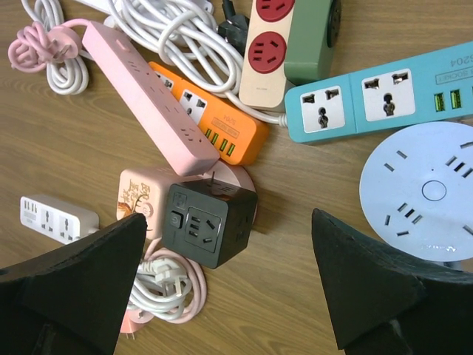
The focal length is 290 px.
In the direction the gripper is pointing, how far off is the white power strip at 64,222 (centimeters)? In the gripper's forward direction, the gap from the tips to the white power strip at 64,222 measures 14.3cm.
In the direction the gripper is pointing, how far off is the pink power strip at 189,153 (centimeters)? In the gripper's forward direction, the gap from the tips to the pink power strip at 189,153 measures 9.8cm.
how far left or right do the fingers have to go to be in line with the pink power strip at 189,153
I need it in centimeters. The lateral shift required before the jaws line up with the pink power strip at 189,153 is 3.6cm left.
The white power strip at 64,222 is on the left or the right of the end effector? To reach the white power strip at 64,222, the hand has to go left.
